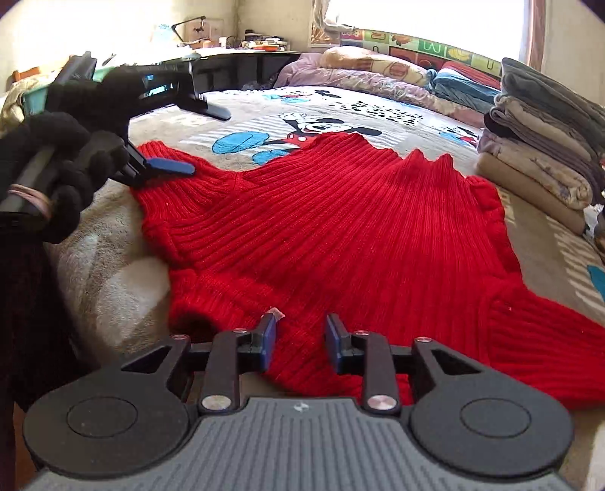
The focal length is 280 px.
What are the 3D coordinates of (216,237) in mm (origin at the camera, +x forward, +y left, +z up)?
(207, 62, 14)

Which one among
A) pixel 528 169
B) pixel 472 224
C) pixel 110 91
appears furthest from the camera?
pixel 528 169

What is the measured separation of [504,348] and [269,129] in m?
0.494

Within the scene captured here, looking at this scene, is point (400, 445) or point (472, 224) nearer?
point (400, 445)

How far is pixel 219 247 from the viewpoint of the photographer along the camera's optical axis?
0.199 m

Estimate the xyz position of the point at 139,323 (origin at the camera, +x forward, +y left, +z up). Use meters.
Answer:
(0.164, 0.107, -0.046)

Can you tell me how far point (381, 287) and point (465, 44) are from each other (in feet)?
5.980

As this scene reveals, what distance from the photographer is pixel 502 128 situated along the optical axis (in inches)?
14.20

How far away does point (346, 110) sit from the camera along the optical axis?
714 mm

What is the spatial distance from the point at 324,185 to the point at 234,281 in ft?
0.492

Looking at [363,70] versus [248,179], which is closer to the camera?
[248,179]

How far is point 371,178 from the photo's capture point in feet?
1.000

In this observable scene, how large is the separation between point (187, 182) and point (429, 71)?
52.66 inches

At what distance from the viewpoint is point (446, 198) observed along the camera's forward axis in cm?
28.2

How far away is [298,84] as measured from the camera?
1324 millimetres

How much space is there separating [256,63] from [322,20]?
2.353 feet

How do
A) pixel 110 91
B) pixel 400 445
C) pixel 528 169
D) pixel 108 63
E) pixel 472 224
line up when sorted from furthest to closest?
pixel 108 63 → pixel 528 169 → pixel 472 224 → pixel 110 91 → pixel 400 445

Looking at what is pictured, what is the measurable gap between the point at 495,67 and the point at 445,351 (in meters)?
1.834

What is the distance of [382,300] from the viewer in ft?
0.573

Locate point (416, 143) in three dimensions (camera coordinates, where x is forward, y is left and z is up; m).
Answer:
(0.495, -0.234, 0.223)

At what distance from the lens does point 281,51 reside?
1.555 meters

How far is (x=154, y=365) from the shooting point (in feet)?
0.241

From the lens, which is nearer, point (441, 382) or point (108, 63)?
point (441, 382)
